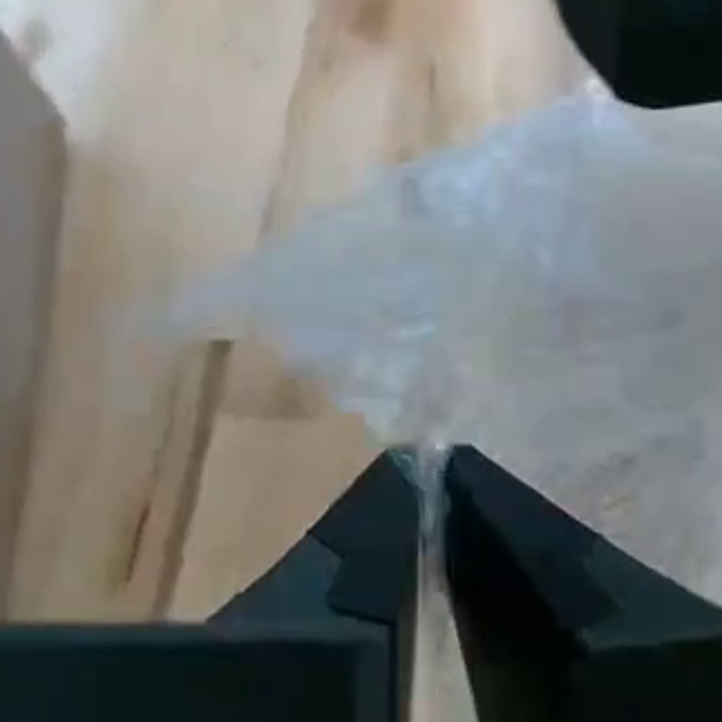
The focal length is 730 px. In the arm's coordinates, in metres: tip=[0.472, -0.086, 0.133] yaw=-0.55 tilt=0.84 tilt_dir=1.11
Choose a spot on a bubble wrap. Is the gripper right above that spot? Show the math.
Bubble wrap: at (589, 285)
Spot straight below the gripper: (445, 618)
Error right in the picture ≈ 0.059 m
Error up in the picture ≈ 0.118 m
Picture right, in the arm's axes = (cos(yaw), sin(yaw)) = (cos(-0.55), sin(-0.55)) = (0.853, -0.523)
Picture up, in the arm's axes = (-sin(yaw), cos(yaw)) = (0.523, 0.853)
Move = error right × picture right + error up × picture up = 0.059 × (0.853, -0.523) + 0.118 × (0.523, 0.853) = (0.112, 0.070) m
Goal = tip + move = (0.472, -0.086) + (0.112, 0.070) = (0.584, -0.016) m
Length of the move = √(0.112² + 0.070²) = 0.132 m
Lined up (within 0.02 m)? 0.132 ≥ 0.02, so no
